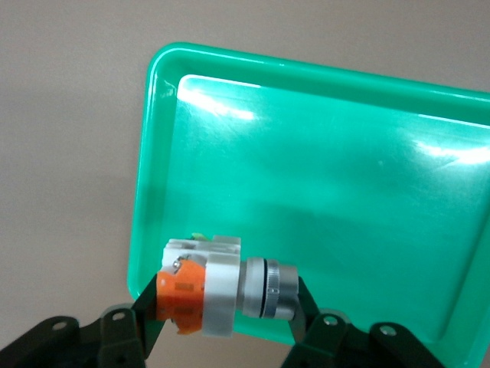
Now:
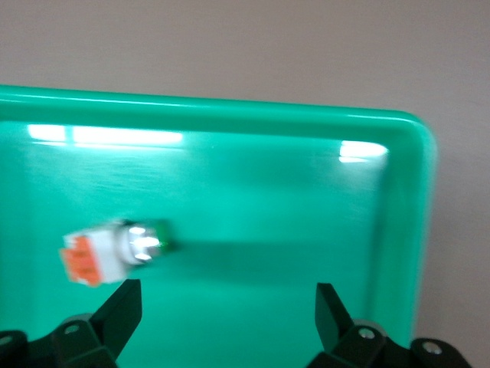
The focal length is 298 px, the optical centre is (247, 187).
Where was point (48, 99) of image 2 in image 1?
[238, 60]
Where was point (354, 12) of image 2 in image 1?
out of view
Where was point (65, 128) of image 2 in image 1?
[236, 85]
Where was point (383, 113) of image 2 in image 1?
out of view
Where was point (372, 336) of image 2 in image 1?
on the gripper
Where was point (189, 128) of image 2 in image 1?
[338, 97]
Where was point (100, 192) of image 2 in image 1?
[254, 141]
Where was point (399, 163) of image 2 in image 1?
out of view
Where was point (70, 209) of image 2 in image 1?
[227, 152]
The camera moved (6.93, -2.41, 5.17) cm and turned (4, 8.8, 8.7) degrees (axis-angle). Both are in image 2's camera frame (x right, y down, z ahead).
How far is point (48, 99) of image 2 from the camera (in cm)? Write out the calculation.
Match in image 1: (238, 60)
Lens distortion: small
Without the rotation = (238, 60) rotated by (-4, -8.8, -8.7) degrees = (175, 88)
Disparity in x = 175 - 48 = 127 px
Pixels from centre = 175 - 247 = -72 px
Depth = (focal length · move right - pixels from centre · move ahead) / disparity = (298 · 6.93 - (-72) · 5.17) / 127 = (2065.14 - (-372.24)) / 127 = 2437.38 / 127 = 19.2 cm
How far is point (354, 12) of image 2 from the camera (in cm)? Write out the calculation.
Match in image 1: out of view, so can't triangulate
Depth by eye ≈ 21.7 cm
